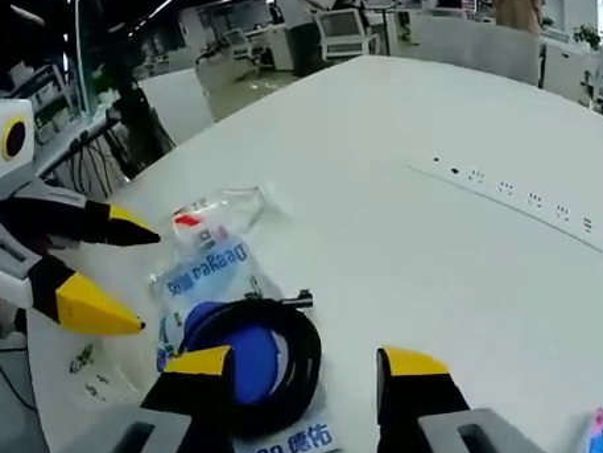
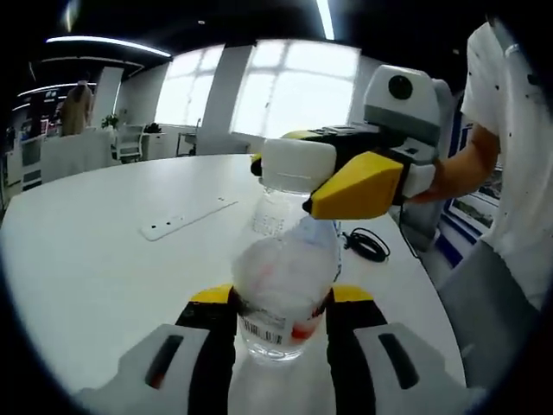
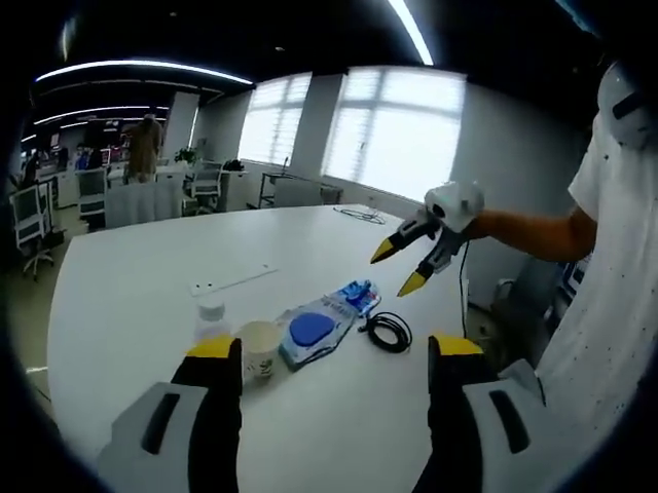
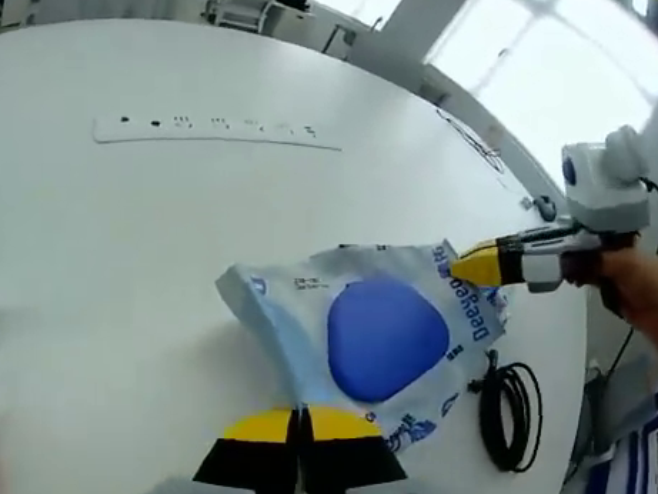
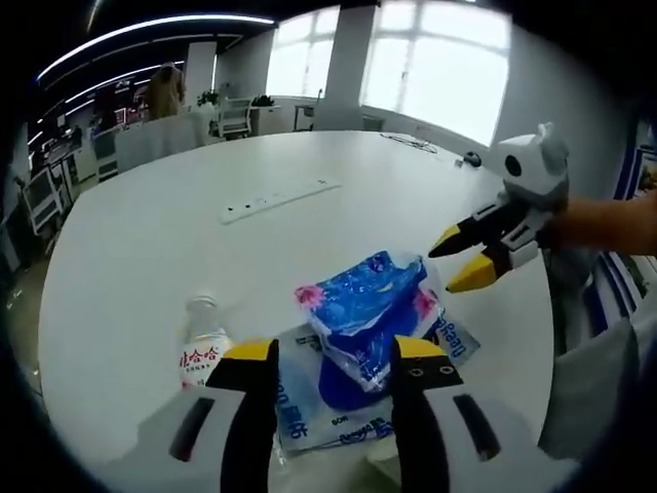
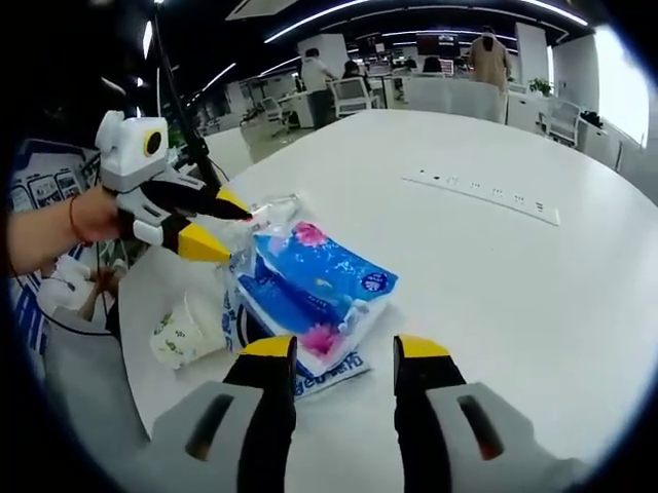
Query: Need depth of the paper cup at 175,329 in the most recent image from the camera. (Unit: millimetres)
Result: The paper cup at 175,329 in the most recent image appears at a camera distance of 150 mm.
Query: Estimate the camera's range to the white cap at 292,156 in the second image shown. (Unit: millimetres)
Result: The white cap at 292,156 in the second image shown is at a depth of 71 mm.
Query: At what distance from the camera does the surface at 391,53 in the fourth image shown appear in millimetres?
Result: The camera is separated from the surface at 391,53 in the fourth image shown by 1306 mm.
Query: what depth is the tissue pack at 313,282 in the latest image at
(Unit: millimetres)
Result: The tissue pack at 313,282 in the latest image sits 168 mm from the camera.
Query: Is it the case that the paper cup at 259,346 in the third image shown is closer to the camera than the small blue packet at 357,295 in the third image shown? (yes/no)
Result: yes
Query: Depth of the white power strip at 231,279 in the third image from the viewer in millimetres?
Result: The camera is separated from the white power strip at 231,279 in the third image by 532 mm.
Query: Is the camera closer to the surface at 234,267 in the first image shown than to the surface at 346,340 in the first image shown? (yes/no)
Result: no
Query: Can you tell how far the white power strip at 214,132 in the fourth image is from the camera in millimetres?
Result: The camera depth at the white power strip at 214,132 in the fourth image is 277 mm.
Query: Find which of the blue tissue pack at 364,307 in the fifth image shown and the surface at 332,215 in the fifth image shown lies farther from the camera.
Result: Of the two, the blue tissue pack at 364,307 in the fifth image shown and the surface at 332,215 in the fifth image shown, the farther is the surface at 332,215 in the fifth image shown.
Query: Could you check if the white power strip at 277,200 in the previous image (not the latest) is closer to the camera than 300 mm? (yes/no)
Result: no
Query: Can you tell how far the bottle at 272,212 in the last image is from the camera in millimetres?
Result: From where the picture was taken, the bottle at 272,212 in the last image is about 279 mm away.
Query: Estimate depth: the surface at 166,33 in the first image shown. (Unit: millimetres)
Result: The z-distance from the camera to the surface at 166,33 in the first image shown is 3968 mm.
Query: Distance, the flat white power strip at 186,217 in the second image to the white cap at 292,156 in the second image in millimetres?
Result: The real-world distance between the flat white power strip at 186,217 in the second image and the white cap at 292,156 in the second image is approximately 358 mm.
